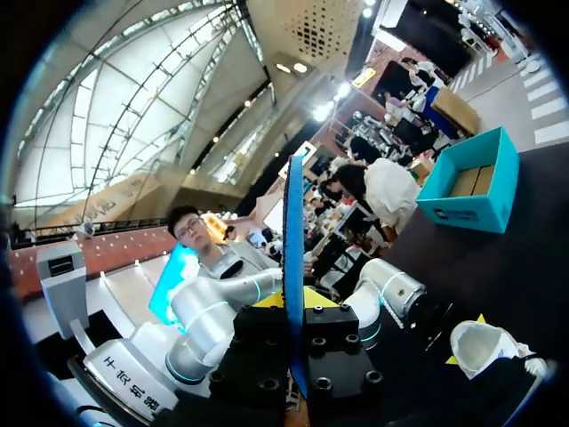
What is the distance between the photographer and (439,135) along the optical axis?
2.42 m

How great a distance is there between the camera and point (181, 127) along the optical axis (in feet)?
12.60

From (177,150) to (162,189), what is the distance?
116.7 cm

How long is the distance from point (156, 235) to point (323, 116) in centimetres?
650.9

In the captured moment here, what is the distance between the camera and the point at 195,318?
0.30m

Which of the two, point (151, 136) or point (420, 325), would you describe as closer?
point (420, 325)

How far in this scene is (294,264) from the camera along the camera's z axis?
0.283 ft

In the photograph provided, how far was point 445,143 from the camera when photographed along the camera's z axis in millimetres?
2234

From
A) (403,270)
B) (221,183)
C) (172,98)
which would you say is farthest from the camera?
(221,183)

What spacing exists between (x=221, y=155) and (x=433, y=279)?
21.584ft

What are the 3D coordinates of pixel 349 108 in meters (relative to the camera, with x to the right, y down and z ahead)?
(1.789, -3.752, 5.369)

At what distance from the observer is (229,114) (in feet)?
15.93

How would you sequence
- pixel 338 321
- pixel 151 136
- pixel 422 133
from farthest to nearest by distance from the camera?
pixel 151 136
pixel 422 133
pixel 338 321

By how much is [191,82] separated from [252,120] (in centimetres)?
293.5

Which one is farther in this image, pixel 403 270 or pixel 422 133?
pixel 422 133

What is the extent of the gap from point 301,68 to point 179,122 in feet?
13.79

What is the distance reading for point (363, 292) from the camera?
0.44 metres

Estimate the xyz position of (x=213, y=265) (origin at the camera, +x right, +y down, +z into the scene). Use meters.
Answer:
(-0.417, 0.234, 0.856)

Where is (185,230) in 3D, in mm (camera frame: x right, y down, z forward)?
(-582, 62, 853)

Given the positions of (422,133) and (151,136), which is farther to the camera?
(151,136)

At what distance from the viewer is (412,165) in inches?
91.35

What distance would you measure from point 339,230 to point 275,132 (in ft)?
17.52

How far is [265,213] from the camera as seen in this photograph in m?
7.13
